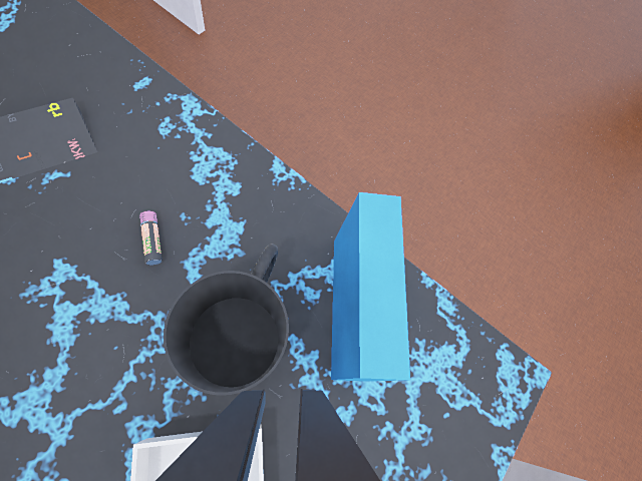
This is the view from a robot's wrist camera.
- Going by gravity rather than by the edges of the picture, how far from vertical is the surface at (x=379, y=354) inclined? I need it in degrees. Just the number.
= 90
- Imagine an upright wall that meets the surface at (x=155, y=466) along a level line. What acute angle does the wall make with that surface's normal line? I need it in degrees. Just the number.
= 0
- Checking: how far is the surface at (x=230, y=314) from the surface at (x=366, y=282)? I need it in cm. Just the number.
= 14.5
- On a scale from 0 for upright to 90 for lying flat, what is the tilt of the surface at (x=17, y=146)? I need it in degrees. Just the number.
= 76
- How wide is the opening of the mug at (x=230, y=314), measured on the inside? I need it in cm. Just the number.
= 8.3
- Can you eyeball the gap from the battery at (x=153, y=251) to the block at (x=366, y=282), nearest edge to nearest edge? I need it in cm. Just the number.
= 16.3
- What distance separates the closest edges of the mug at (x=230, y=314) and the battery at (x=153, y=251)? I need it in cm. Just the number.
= 6.0
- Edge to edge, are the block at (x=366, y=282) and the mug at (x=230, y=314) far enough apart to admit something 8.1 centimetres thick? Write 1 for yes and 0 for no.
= 0
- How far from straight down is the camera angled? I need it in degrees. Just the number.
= 23
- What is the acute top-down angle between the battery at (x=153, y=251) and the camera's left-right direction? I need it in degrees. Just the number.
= 75
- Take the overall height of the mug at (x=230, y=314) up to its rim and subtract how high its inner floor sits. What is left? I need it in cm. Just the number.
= 7.4
